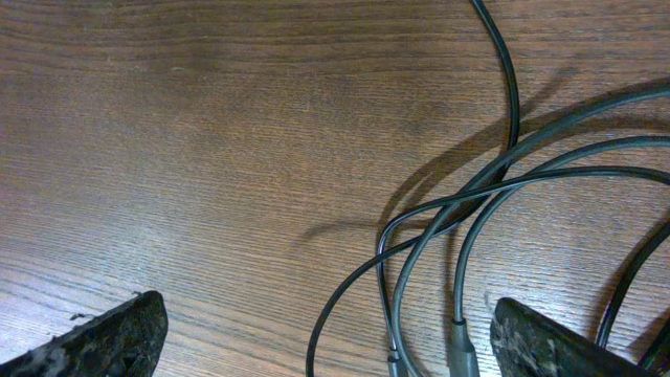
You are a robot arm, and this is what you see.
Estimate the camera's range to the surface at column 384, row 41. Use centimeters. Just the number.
15.8
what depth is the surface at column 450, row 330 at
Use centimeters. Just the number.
16.9
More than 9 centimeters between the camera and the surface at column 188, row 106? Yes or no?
yes
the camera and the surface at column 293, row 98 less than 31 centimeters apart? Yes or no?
yes
